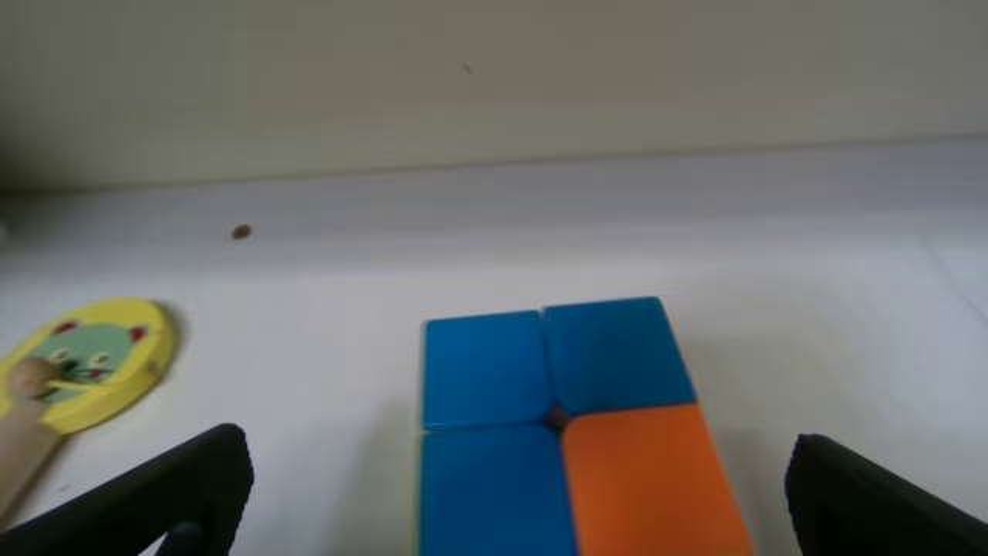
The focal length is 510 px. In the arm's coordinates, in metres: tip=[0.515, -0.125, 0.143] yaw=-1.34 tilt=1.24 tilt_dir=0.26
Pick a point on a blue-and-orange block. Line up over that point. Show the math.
Blue-and-orange block: pixel (564, 425)
Going straight down, the gripper lands at: (493, 462)
Gap right in the picture ≈ 0.014 m
Gap up in the picture ≈ 0.004 m
Picture right, in the arm's axes = (cos(yaw), sin(yaw)) = (cos(-1.34), sin(-1.34)) = (0.229, -0.973)
Picture up, in the arm's axes = (-sin(yaw), cos(yaw)) = (0.973, 0.229)
Move = gap right · picture right + gap up · picture up = 0.014 · (0.229, -0.973) + 0.004 · (0.973, 0.229) = (0.007, -0.013) m
New position = tip + move = (0.515, -0.125) + (0.007, -0.013) = (0.522, -0.138) m
Length of the move = √(0.007² + (-0.013)²) = 0.015 m
Lined up already (within 0.02 m)? 0.015 < 0.02, so yes
